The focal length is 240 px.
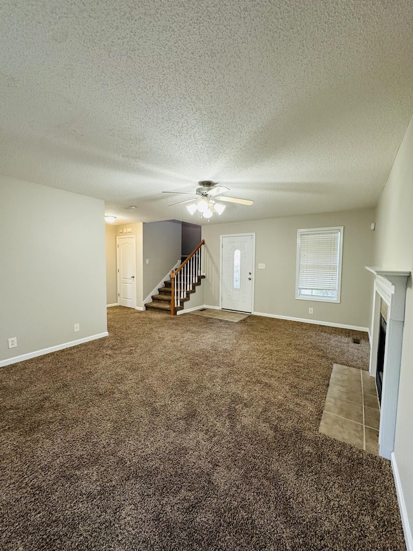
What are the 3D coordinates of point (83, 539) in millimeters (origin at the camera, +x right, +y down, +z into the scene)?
(-624, 1339, 1208)

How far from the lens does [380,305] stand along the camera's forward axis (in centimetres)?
279

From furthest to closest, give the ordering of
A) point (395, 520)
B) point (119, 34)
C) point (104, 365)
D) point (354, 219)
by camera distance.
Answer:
point (354, 219) > point (104, 365) > point (395, 520) > point (119, 34)

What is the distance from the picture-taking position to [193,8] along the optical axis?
0.99m

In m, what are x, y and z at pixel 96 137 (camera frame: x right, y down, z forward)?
(-0.96, -1.19, 2.07)

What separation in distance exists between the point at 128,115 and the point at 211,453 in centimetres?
257

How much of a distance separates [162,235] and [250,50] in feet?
20.4

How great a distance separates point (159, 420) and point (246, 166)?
106 inches

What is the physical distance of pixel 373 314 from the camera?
3.06 m

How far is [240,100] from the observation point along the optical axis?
61.4 inches

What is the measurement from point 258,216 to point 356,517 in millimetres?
4959

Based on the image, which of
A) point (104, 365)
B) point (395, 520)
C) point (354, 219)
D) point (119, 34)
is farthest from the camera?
point (354, 219)

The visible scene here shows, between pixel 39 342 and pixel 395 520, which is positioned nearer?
pixel 395 520

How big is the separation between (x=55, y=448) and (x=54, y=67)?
2.52 metres

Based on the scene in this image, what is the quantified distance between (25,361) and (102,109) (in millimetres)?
3370

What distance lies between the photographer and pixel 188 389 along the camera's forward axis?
2.63 metres

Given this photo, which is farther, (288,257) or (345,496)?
(288,257)

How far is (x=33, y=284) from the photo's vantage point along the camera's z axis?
3395 mm

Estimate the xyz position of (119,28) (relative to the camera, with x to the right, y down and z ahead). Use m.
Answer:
(-0.40, -1.12, 1.08)

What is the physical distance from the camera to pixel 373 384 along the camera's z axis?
2791 millimetres

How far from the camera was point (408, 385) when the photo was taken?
1.42m

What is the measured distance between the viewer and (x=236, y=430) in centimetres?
202

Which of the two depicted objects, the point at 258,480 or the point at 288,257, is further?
the point at 288,257
